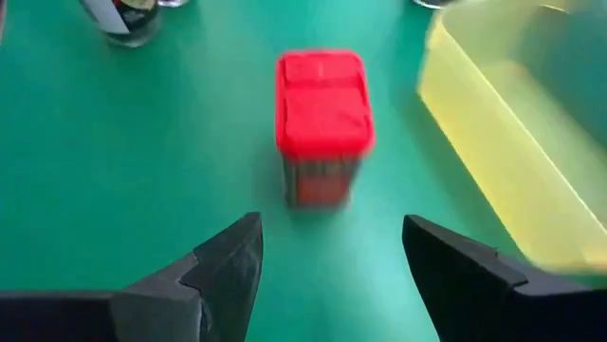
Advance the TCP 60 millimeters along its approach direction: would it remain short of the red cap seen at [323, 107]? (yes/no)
No

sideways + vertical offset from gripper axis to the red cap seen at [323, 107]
4 millimeters to the left, then 35 millimeters up

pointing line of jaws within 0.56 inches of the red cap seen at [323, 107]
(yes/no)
No

